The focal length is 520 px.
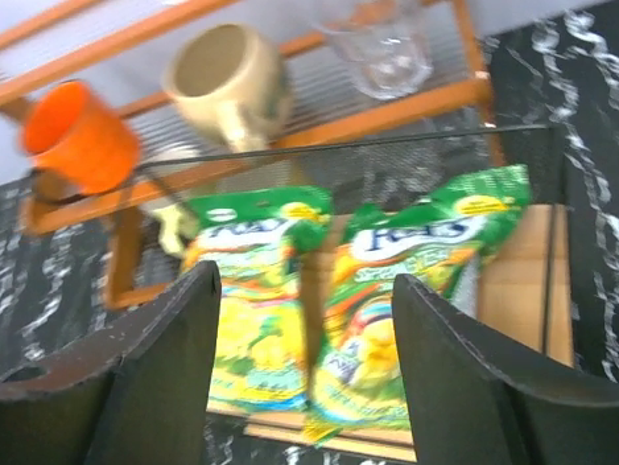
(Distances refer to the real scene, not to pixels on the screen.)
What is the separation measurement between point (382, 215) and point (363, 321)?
74mm

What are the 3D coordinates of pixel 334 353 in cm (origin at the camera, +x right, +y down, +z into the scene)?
(1.5, 7.2, 31.4)

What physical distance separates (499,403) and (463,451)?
0.064 feet

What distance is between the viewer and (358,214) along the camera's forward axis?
1.188 feet

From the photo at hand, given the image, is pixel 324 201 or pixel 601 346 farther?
pixel 601 346

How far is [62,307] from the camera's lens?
717 mm

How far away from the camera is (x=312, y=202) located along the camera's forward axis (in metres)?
0.355

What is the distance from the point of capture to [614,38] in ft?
1.786

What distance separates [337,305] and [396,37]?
22.0 centimetres

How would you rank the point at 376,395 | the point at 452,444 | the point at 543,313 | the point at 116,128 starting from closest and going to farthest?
1. the point at 452,444
2. the point at 376,395
3. the point at 543,313
4. the point at 116,128

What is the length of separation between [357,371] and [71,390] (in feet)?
0.813

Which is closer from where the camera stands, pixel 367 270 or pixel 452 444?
pixel 452 444

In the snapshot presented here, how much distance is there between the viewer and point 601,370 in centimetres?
42.2

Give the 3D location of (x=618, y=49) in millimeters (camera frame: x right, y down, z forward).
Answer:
(327, -193, 537)

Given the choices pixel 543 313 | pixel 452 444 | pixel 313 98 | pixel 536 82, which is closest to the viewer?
pixel 452 444

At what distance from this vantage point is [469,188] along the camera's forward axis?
11.89 inches

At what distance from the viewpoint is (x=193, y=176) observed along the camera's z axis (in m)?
0.413

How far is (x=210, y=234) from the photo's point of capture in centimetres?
39.7

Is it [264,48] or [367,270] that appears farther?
[264,48]

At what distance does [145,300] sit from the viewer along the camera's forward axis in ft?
2.108

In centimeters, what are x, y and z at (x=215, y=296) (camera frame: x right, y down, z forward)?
(-2.6, 1.8, 14.5)

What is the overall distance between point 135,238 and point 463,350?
2.199ft

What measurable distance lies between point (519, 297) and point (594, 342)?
175mm
